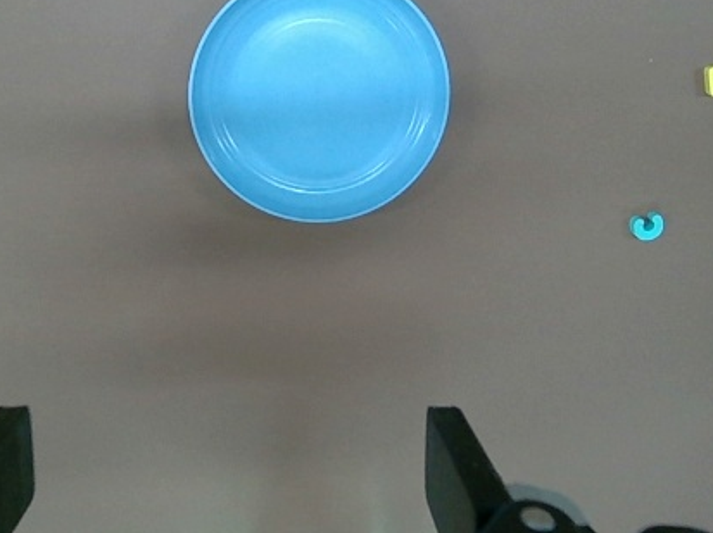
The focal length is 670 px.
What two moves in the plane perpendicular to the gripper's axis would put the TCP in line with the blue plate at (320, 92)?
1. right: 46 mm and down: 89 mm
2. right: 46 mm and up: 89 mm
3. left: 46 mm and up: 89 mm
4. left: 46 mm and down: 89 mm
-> 2. right: 46 mm and up: 89 mm
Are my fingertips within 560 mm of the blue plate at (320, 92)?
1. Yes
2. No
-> 1. Yes
